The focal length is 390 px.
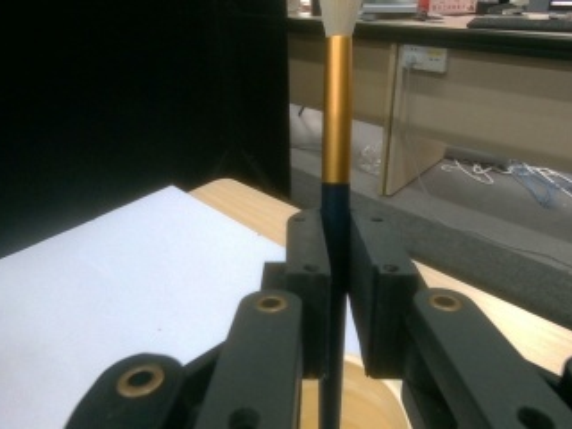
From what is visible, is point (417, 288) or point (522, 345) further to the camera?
point (522, 345)

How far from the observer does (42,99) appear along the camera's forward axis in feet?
2.38

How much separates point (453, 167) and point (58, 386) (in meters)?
2.12

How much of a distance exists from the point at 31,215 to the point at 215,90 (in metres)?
0.55

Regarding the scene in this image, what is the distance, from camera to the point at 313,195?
1.99 m

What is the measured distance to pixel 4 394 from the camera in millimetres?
310

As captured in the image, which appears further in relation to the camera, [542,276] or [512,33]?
[542,276]

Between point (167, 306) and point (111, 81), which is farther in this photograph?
point (111, 81)

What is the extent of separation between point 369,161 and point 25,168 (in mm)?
1737

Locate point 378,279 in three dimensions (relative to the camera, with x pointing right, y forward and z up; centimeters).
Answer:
(1.8, 7.5, -1.3)

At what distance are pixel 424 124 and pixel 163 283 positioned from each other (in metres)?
1.43

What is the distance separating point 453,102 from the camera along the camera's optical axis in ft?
4.78

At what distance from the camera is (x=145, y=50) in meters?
0.87

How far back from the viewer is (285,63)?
3.766 ft

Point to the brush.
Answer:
[335, 108]

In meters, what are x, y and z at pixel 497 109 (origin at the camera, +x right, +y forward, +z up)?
(0.763, 1.367, 0.376)

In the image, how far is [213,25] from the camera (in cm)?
100.8

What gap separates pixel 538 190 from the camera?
1843 millimetres
